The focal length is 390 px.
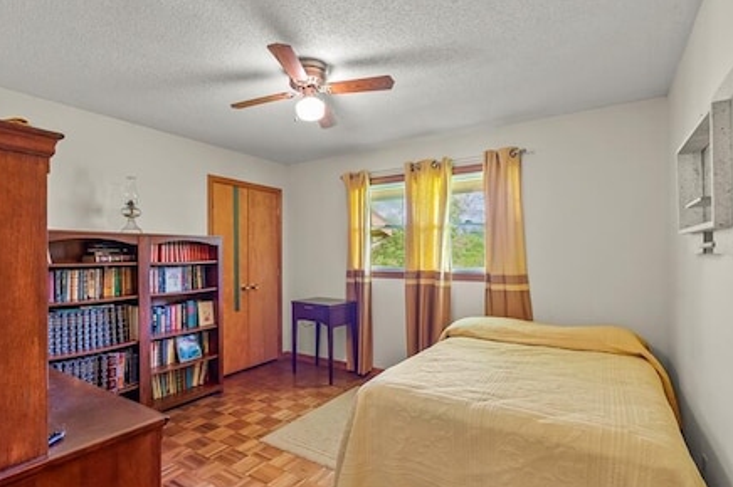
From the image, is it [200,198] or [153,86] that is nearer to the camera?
[153,86]

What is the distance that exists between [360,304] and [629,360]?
2.25m

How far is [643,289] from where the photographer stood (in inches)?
115

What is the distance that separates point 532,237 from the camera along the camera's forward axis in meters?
3.31

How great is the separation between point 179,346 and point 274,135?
2020 millimetres

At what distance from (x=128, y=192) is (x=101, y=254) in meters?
0.57

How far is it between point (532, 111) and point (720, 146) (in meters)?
1.96

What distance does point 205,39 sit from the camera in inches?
78.7

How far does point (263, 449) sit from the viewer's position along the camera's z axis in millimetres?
2401

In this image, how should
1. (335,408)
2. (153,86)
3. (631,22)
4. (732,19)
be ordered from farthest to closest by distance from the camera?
(335,408) > (153,86) > (631,22) > (732,19)

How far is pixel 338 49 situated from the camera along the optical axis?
2.13m

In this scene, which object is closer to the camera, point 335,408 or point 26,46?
point 26,46

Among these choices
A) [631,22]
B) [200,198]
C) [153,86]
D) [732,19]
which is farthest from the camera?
[200,198]

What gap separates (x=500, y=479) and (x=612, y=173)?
2455mm

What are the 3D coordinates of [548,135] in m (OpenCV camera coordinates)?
(1.42, -0.84, 3.27)

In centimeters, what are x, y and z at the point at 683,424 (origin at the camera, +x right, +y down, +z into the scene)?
(167, 97, 213)

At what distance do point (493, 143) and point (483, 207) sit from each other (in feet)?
1.76

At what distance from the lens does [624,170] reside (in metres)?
3.02

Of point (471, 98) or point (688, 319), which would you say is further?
point (471, 98)

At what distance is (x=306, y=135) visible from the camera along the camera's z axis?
3.56 m

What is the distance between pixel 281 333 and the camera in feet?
14.8

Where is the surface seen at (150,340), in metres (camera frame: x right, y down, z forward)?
(-1.66, 0.75, 2.88)

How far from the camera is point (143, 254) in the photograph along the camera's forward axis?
2.86 metres
